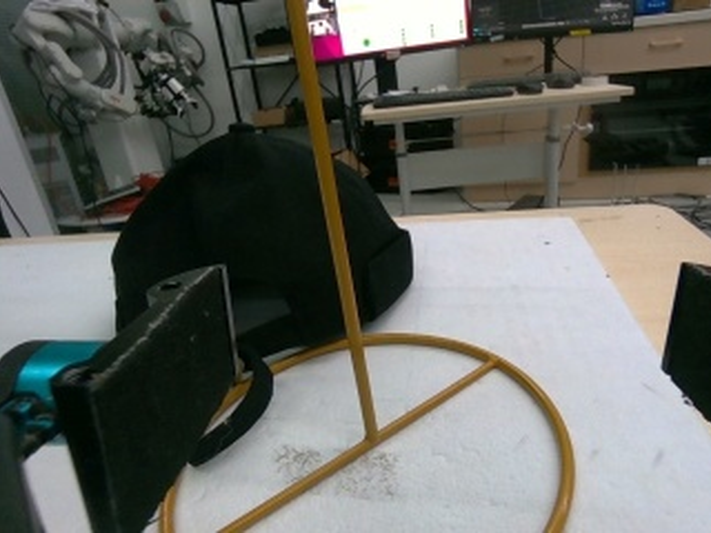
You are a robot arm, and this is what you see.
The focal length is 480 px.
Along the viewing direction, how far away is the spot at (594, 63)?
Roughly 220.0 centimetres.
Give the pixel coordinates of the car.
I don't see the car anywhere in the frame.
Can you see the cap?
Yes.
